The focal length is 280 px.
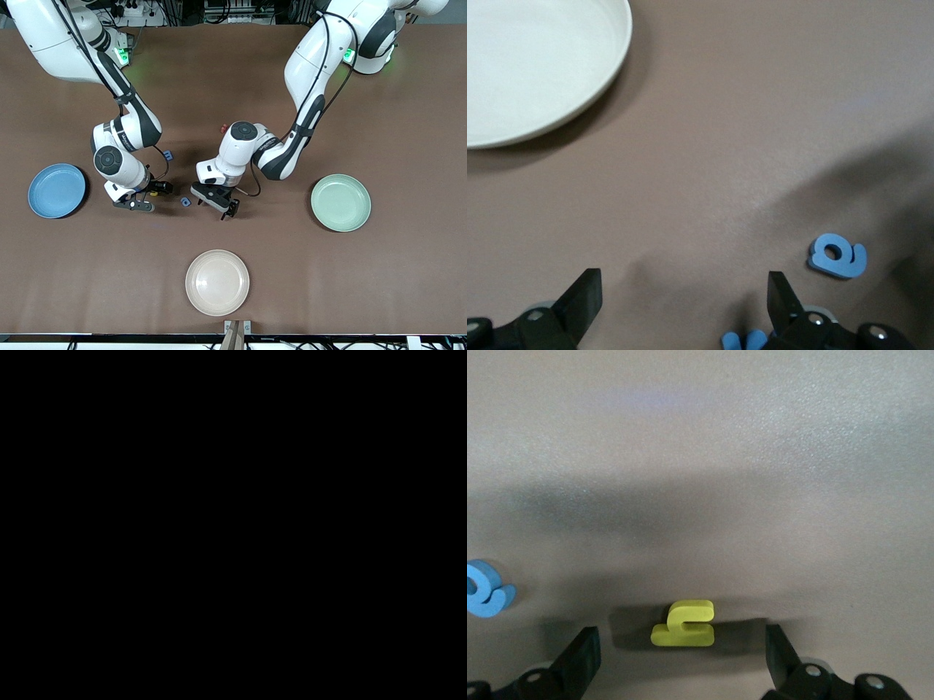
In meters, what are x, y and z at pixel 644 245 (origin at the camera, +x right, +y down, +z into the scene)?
(-0.037, 0.043, 0.180)

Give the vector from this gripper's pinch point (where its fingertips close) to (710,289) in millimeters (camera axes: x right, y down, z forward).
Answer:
(15, 5, 8)

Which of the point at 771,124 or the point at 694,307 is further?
the point at 771,124

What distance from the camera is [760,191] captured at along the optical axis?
19.7 centimetres

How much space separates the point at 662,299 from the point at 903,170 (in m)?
0.19

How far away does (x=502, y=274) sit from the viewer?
0.17m

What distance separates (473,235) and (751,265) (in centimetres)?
17.7

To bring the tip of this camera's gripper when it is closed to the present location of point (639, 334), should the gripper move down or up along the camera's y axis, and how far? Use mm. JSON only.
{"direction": "down", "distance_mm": 27}

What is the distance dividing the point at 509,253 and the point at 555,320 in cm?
9.8

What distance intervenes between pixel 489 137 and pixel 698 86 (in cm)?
15.6

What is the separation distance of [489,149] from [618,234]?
0.11m

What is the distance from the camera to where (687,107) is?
0.723 ft

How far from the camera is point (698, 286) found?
17.2 cm

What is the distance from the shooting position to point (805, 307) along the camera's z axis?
170mm

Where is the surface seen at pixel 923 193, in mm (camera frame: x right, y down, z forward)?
(159, 11, 202)

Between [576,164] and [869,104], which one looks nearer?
[576,164]

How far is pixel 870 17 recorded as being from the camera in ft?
0.87

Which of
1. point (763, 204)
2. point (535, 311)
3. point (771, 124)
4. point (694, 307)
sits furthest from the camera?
point (771, 124)

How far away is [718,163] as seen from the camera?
0.20 meters

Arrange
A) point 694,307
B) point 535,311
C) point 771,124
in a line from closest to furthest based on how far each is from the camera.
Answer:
1. point 535,311
2. point 694,307
3. point 771,124

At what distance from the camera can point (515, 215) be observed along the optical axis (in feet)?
0.60

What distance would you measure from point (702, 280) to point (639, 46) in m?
0.20

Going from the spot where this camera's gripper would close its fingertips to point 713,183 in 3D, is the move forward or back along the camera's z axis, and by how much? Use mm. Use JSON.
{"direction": "forward", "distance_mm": 34}

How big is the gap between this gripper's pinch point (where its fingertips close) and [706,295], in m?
0.02

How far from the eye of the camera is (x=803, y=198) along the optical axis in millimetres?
196

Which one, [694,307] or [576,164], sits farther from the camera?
[576,164]

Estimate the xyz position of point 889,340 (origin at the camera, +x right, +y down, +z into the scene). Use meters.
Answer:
(0.061, 0.053, 0.092)
